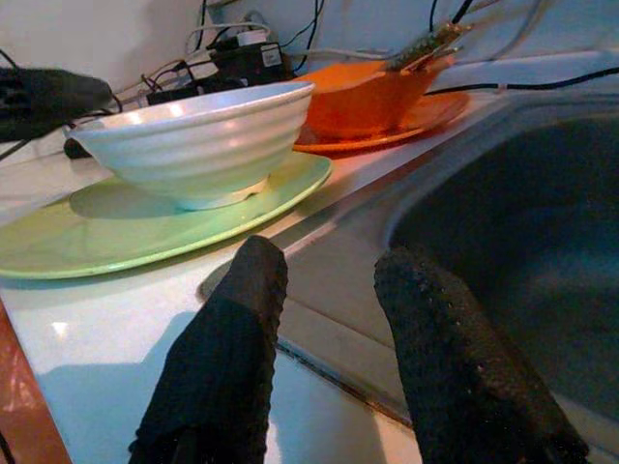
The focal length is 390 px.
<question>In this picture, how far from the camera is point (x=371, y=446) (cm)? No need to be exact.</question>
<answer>About 10 cm.</answer>
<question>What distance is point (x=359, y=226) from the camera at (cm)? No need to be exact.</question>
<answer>Maybe 21 cm.</answer>
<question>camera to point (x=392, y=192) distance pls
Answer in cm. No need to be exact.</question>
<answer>25 cm.</answer>
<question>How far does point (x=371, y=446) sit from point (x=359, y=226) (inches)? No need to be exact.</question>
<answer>That's roughly 5 in.</answer>
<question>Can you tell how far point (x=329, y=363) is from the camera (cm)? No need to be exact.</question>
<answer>About 12 cm from the camera.</answer>
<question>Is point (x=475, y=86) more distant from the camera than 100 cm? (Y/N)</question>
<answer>N</answer>
